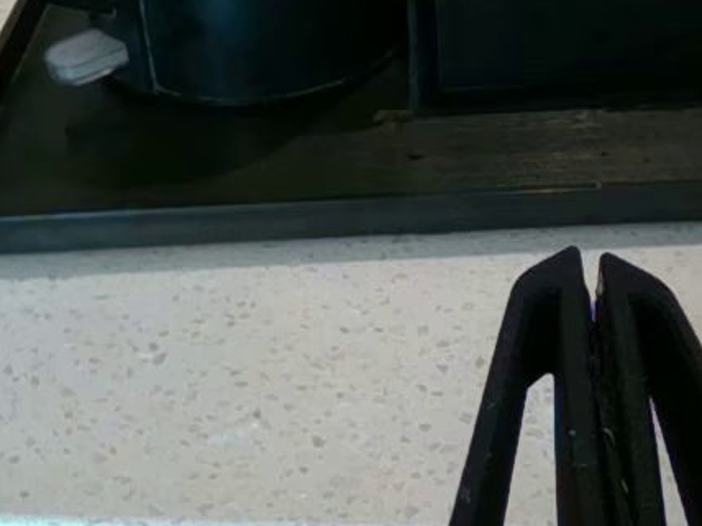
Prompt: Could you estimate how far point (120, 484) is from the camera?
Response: roughly 30.4 centimeters

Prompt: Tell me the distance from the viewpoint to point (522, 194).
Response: roughly 37.1 centimeters

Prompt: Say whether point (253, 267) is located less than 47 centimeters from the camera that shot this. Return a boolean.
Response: true

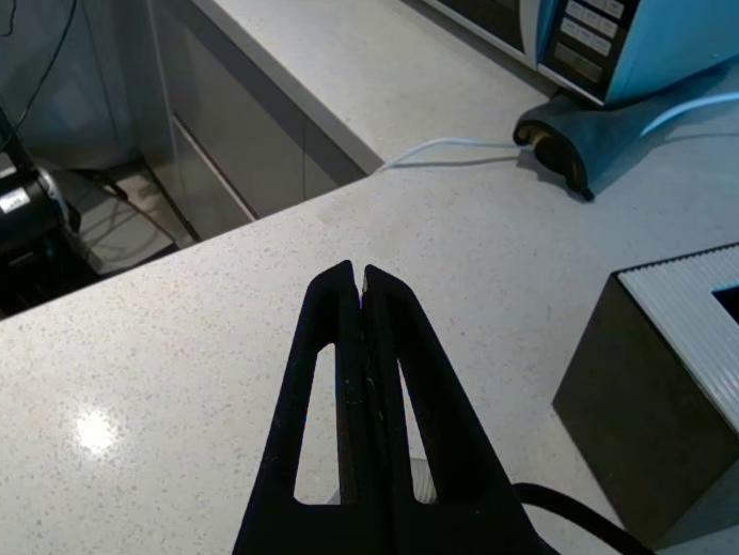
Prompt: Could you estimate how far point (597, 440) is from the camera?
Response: roughly 50.3 centimeters

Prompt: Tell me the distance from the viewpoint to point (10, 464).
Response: roughly 49.2 centimeters

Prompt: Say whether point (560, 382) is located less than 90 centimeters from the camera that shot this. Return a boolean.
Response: true

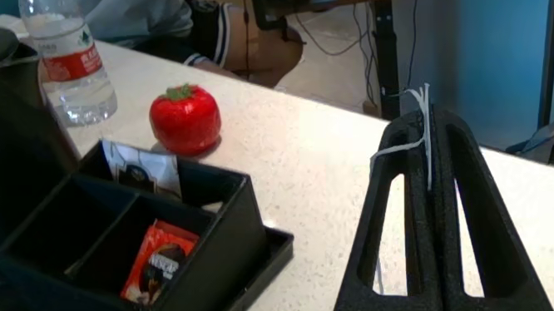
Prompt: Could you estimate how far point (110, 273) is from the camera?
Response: roughly 44.1 centimeters

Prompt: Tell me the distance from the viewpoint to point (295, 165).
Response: roughly 58.3 centimeters

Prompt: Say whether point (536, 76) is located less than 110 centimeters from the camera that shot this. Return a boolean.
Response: false

